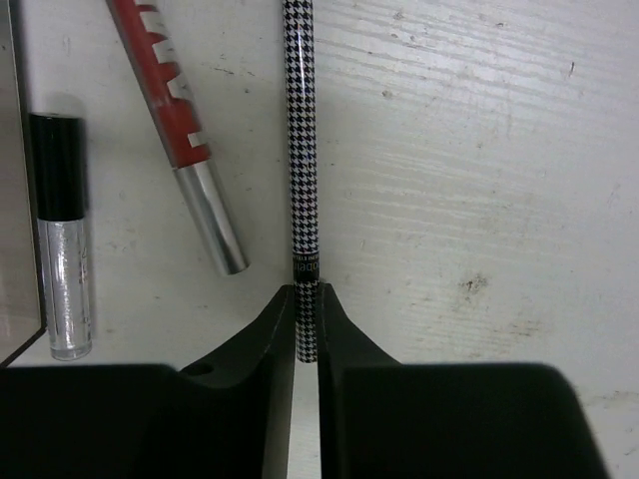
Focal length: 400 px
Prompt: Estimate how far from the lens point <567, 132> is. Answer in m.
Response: 0.130 metres or so.

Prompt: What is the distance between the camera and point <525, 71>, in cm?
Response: Somewhere near 12.4 centimetres.

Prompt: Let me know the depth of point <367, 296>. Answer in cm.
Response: I'd estimate 15.1 centimetres.

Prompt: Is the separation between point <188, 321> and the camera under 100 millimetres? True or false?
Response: false

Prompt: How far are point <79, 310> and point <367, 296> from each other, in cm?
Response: Somewhere around 11.2 centimetres.

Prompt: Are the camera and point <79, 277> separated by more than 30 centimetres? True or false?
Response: false

